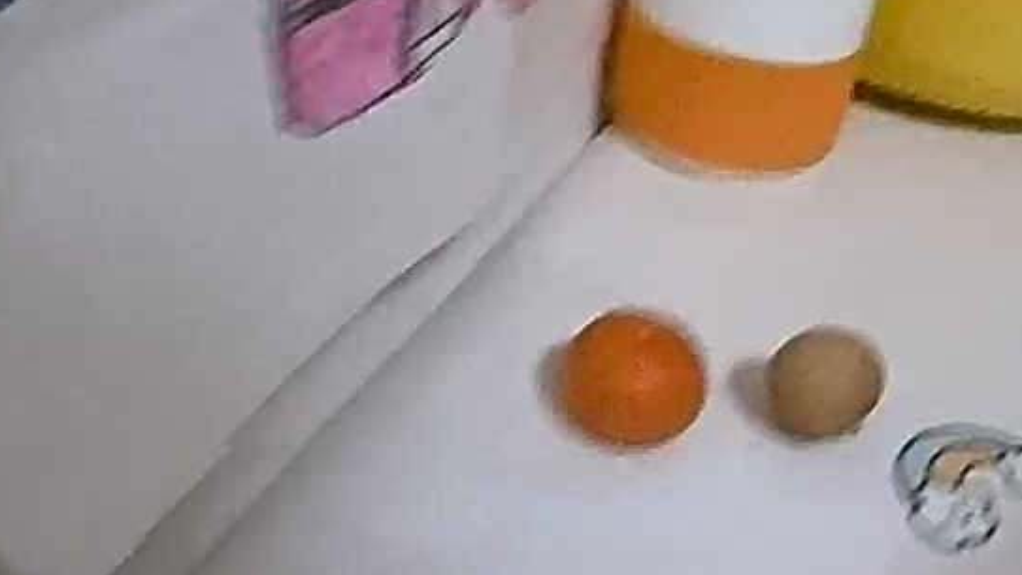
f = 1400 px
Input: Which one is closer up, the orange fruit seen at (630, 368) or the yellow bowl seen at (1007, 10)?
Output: The orange fruit
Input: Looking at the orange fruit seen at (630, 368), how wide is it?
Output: About 0.032 m
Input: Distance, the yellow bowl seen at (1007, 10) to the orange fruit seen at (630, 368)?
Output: About 0.244 m
